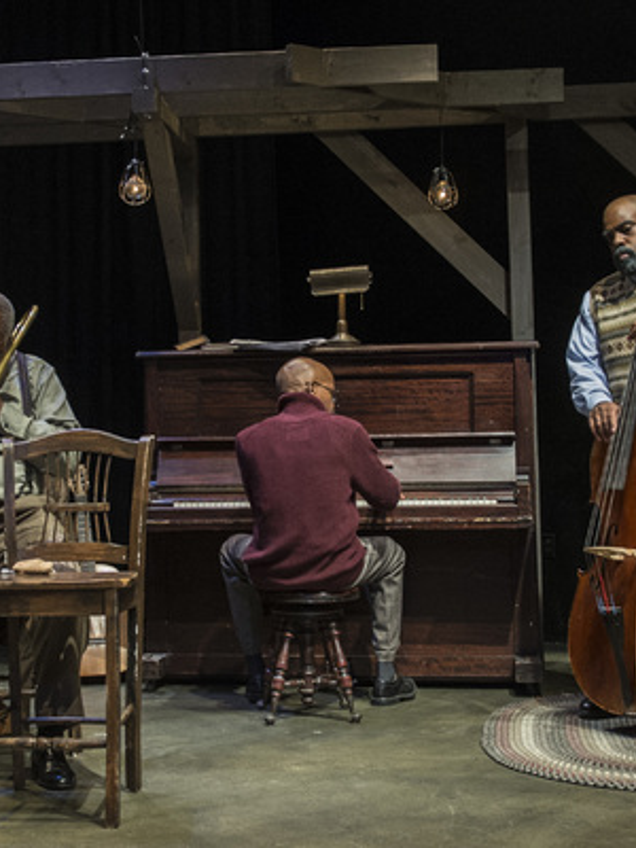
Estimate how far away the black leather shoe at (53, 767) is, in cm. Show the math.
Edge pixels: (31, 773), (75, 773)
Physical size across the line of sight ≈ 13.3 cm
Size in pixels = 75 - 31 = 44 px
Focal length ≈ 1300 px
Depth = focal length × physical size / size in pixels = 1300 × 13.3 / 44 = 393.0 cm
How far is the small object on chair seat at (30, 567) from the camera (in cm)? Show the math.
Edge pixels: (12, 566), (54, 566)
Physical size across the line of sight ≈ 11.5 cm
Size in pixels = 54 - 12 = 42 px
Depth = focal length × physical size / size in pixels = 1300 × 11.5 / 42 = 356.0 cm
